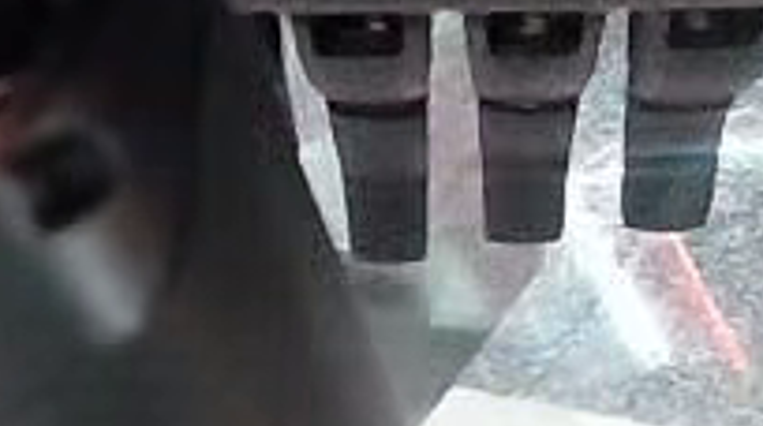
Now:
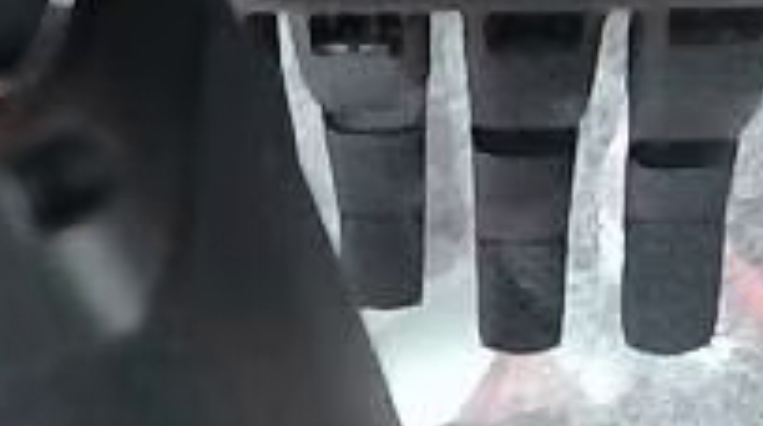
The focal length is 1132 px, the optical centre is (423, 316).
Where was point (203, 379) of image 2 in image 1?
on the gripper
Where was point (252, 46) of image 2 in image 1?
on the gripper
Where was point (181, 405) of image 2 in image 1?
on the gripper
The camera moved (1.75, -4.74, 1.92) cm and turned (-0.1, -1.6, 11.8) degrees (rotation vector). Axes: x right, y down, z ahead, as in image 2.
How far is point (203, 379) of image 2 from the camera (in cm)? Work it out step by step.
Match in image 1: it moves with the camera, so can't triangulate
Estimated depth ~ 5.9 cm
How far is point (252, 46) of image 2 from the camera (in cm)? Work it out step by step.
Match in image 1: it moves with the camera, so can't triangulate
Estimated depth ~ 6.3 cm
